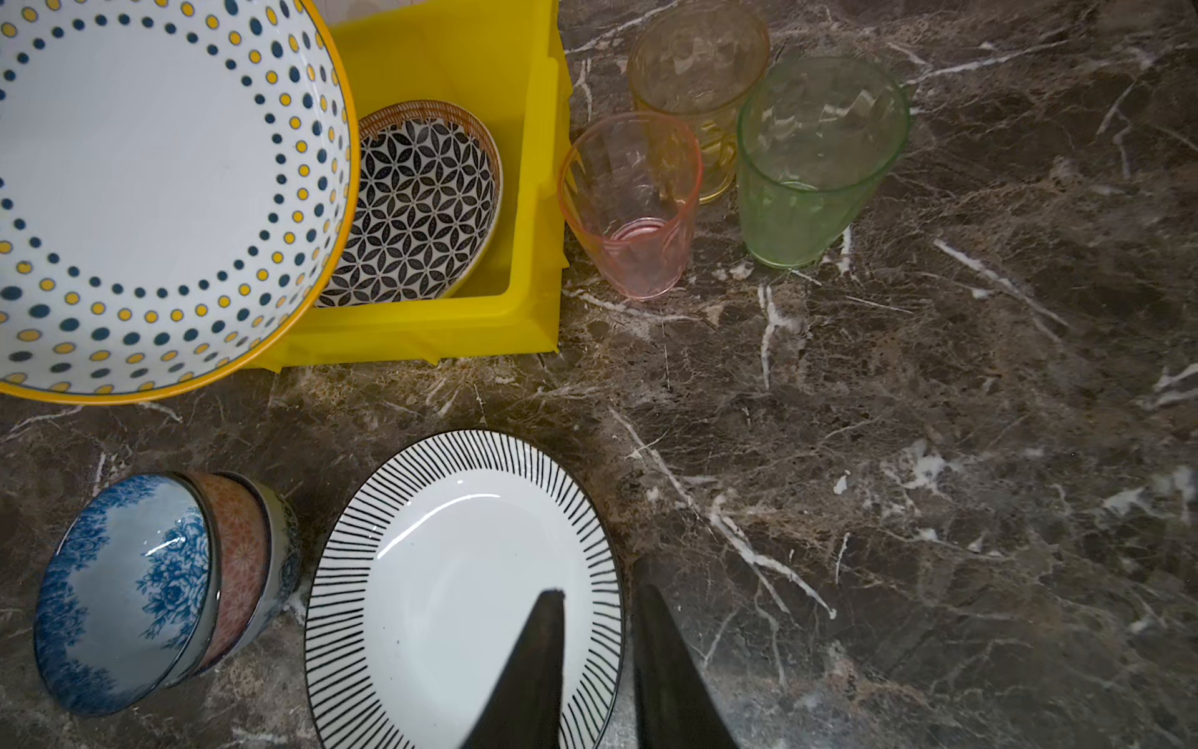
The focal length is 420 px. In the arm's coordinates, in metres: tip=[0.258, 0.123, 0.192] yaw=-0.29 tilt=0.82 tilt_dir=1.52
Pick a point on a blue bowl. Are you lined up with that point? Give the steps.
Blue bowl: pixel (123, 591)
Going straight down, the gripper lands at: (665, 553)
Offset right in the picture ≈ -0.342 m
Offset up in the picture ≈ -0.021 m
Picture right, in the arm's axes = (cos(yaw), sin(yaw)) = (cos(-0.29), sin(-0.29)) = (0.958, -0.286)
Picture up, in the arm's axes = (-sin(yaw), cos(yaw)) = (0.286, 0.958)
Move = offset right × picture right + offset up × picture up = -0.342 × (0.958, -0.286) + (-0.021) × (0.286, 0.958) = (-0.334, 0.078) m
Target = tip + move = (0.258, 0.123) + (-0.334, 0.078) = (-0.076, 0.201) m
Distance to move = √((-0.334)² + 0.078²) = 0.343 m
Lined up (within 0.02 m)? 0.343 ≥ 0.02, so no
